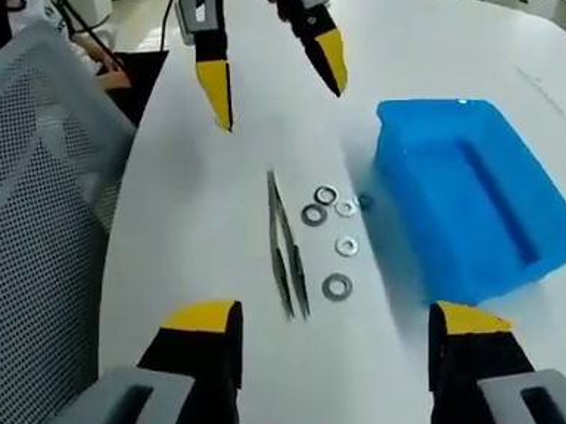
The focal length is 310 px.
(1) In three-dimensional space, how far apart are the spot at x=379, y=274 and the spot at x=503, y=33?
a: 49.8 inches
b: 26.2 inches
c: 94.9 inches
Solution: b
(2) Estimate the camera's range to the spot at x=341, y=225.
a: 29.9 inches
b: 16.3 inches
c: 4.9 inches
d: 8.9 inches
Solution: d
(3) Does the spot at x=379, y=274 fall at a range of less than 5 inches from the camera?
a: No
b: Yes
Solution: a
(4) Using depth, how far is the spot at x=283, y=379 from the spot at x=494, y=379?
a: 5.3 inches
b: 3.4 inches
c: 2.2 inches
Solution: a
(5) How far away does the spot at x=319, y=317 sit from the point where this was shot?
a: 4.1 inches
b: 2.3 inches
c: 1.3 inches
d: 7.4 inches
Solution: d
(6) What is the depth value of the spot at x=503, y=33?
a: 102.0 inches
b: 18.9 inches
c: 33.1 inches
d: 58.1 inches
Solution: b
